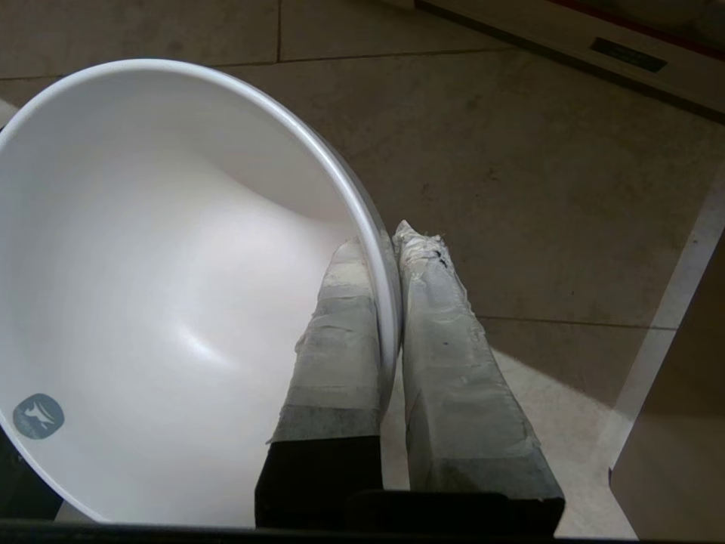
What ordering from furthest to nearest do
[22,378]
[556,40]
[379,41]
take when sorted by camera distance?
[379,41] → [556,40] → [22,378]

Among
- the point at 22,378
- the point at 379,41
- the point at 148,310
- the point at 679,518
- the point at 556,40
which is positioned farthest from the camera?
the point at 379,41

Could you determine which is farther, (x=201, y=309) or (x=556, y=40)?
(x=556, y=40)

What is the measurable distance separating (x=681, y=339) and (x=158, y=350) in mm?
549

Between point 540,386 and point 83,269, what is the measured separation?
582mm

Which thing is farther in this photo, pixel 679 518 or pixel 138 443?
pixel 679 518

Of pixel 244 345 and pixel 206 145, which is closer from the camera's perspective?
pixel 206 145

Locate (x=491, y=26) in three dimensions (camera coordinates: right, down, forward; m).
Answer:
(0.157, -0.301, 0.600)

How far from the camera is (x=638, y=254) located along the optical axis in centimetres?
58.8

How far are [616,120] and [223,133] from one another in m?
0.58

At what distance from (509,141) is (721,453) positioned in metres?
0.39

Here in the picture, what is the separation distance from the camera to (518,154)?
611mm

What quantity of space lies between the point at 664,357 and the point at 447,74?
17.15 inches

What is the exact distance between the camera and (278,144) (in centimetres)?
13.1

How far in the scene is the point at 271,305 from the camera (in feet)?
0.53

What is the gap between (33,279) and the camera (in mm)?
138

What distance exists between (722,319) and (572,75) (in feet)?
1.06

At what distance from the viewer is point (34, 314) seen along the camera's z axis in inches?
5.46

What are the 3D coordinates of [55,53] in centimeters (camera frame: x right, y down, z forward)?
(-48.3, -34.3, 74.0)

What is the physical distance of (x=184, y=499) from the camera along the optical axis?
0.451 feet

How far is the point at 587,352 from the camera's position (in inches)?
23.81

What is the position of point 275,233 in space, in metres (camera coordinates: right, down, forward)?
(-0.028, -0.013, 0.156)

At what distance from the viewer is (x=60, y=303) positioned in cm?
14.4
